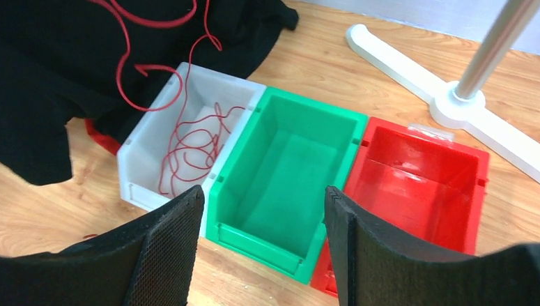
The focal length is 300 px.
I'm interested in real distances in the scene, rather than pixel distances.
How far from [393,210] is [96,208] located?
376 millimetres

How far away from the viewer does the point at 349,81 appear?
17.13 inches

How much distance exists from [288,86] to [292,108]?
0.350 feet

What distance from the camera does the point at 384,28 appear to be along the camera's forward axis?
0.472 m

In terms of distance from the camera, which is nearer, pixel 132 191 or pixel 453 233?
pixel 453 233

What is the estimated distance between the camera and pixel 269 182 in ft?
1.242

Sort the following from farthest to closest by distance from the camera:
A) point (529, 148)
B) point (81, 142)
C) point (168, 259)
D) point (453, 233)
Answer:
point (81, 142)
point (529, 148)
point (453, 233)
point (168, 259)

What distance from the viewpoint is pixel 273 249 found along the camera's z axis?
30.2 centimetres

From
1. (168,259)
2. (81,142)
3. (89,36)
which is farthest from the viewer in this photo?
(81,142)

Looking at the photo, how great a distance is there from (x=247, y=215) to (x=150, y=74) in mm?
234

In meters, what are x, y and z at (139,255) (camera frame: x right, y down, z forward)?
(-0.034, 0.027, 0.079)

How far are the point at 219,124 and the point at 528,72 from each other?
43.9 centimetres

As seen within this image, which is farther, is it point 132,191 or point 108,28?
point 132,191

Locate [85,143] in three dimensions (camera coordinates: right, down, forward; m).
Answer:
(-0.272, -0.013, 0.445)

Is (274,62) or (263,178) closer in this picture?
(263,178)

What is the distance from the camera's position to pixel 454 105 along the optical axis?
0.362m

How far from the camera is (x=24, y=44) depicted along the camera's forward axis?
0.257 metres

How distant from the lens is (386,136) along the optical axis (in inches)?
12.44

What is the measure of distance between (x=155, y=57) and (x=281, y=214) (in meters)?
0.259

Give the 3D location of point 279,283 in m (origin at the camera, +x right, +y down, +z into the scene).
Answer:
(0.010, 0.144, 0.328)

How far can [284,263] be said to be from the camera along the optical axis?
0.986ft

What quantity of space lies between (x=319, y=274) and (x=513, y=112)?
0.335m

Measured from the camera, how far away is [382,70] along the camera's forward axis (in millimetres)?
433
